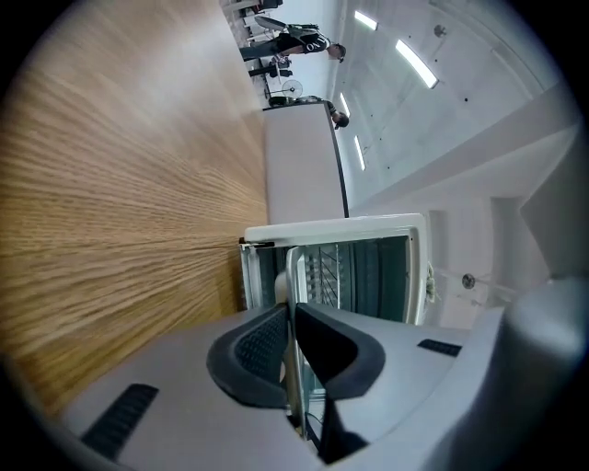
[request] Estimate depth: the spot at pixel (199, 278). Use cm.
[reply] 11.0 cm
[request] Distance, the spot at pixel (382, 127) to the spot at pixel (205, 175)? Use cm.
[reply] 512.7 cm
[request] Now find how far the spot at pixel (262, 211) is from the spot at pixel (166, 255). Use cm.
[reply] 27.8 cm
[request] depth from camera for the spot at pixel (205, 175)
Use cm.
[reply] 12.9 cm
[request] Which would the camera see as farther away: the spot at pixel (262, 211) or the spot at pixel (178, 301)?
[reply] the spot at pixel (262, 211)
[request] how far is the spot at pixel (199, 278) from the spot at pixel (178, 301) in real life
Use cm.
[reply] 3.0 cm
